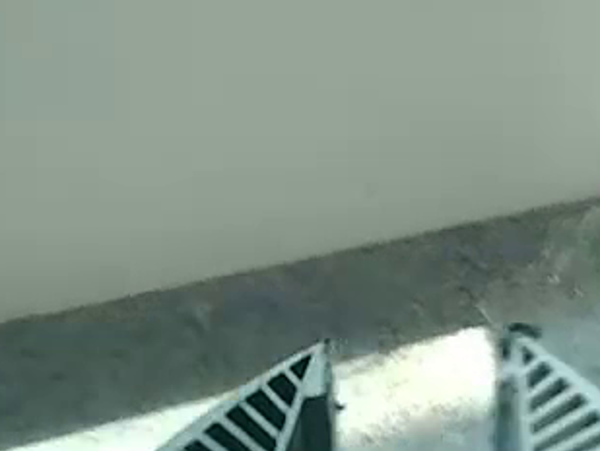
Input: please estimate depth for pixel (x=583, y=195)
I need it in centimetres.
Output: 59.1 cm
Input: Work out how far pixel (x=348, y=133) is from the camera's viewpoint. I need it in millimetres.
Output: 508 mm
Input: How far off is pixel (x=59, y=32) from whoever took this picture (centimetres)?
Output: 43.3 cm
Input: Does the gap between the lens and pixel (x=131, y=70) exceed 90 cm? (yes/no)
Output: No
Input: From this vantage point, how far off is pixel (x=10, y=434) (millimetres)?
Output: 412 mm
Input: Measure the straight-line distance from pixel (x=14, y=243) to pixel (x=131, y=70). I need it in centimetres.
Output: 11.0 cm
